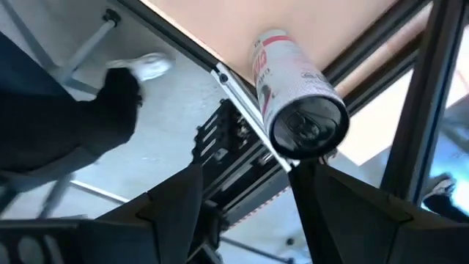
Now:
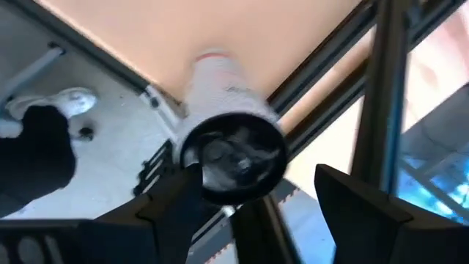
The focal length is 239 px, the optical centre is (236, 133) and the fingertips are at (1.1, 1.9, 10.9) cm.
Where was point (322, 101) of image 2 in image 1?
[374, 73]
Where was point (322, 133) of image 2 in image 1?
[371, 101]
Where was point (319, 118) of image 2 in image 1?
[370, 88]
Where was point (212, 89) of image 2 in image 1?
[290, 74]
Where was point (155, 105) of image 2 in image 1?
[224, 80]
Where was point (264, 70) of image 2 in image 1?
[321, 45]
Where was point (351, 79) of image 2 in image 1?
[403, 52]
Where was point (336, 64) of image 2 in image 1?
[389, 39]
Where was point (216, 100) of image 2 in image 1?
[296, 84]
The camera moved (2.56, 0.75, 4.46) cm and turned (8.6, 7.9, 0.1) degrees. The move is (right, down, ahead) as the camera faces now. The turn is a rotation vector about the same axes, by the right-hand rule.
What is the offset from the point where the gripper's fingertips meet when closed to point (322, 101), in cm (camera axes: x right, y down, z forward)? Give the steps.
Same point in image 1: (374, 73)
Lens distortion: small
With the camera's turn undone = (374, 73) rotated by (-8.6, -7.9, -0.1) degrees = (330, 112)
Disparity in y = 112 - 101 = 11 px
Pixels from centre = 112 - 133 = -21 px
Depth = (focal length * move down - pixels from centre * move ahead) / disparity = (239 * 0.75 - (-21) * 4.46) / 11 = (179.25 - (-93.66)) / 11 = 272.91 / 11 = 24.8 cm
Right of the camera = (x - centre x) * depth / focal length = (322 - 236) * 24.8 / 239 = 8.9 cm
Down from the camera = (y - centre y) * depth / focal length = (101 - 133) * 24.8 / 239 = -3.3 cm
Offset = (right, down, depth) - fingertips = (8.9, -3.3, 24.8) - (1.1, 1.9, 10.9) = (7.8, -5.2, 13.9) cm
Is that point where the fingertips would close? no
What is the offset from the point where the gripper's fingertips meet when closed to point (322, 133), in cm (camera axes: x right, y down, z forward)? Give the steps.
Same point in image 1: (371, 101)
Lens distortion: small
With the camera's turn undone = (371, 101) rotated by (-8.6, -7.9, -0.1) degrees = (329, 138)
Disparity in x = 329 - 322 = 7 px, too small to triangulate
Depth by eye ≈ 25.0 cm
Right of the camera = (x - centre x) * depth / focal length = (322 - 236) * 25.0 / 239 = 9.0 cm
Down from the camera = (y - centre y) * depth / focal length = (133 - 133) * 25.0 / 239 = 0.0 cm
Offset = (right, down, depth) - fingertips = (9.0, 0.0, 25.0) - (1.1, 1.9, 10.9) = (7.9, -1.9, 14.1) cm
Is that point where the fingertips would close? no
